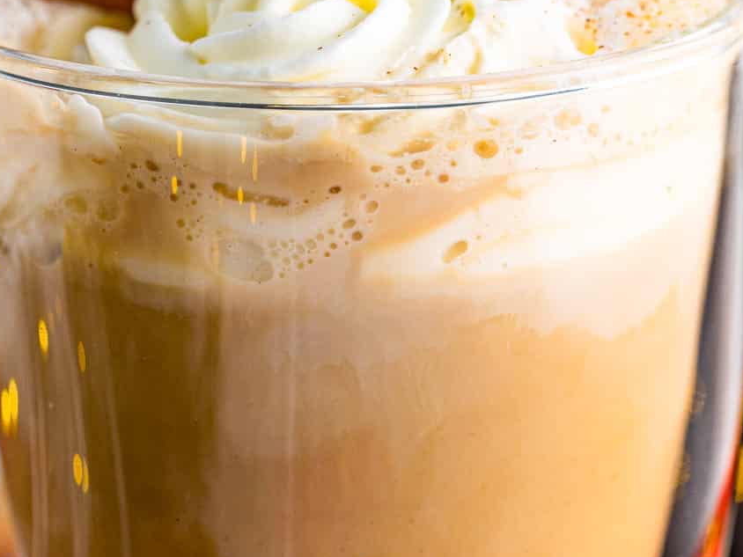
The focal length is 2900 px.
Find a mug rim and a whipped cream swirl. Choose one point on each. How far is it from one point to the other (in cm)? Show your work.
Mug rim: at (354, 95), depth ~ 27.4 cm
Whipped cream swirl: at (334, 8), depth ~ 28.2 cm
Gap across the image ~ 0.9 cm
Depth gap = 28.2 - 27.4 = 0.8 cm
Distance = sqrt(gap across the image**2 + depth gap**2) = sqrt(0.9**2 + 0.8**2) = 1.2 cm
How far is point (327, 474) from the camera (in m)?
0.289
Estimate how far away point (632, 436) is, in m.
0.304
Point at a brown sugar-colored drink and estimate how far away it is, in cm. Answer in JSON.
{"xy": [348, 445], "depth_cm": 28.8}
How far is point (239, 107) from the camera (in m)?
0.274
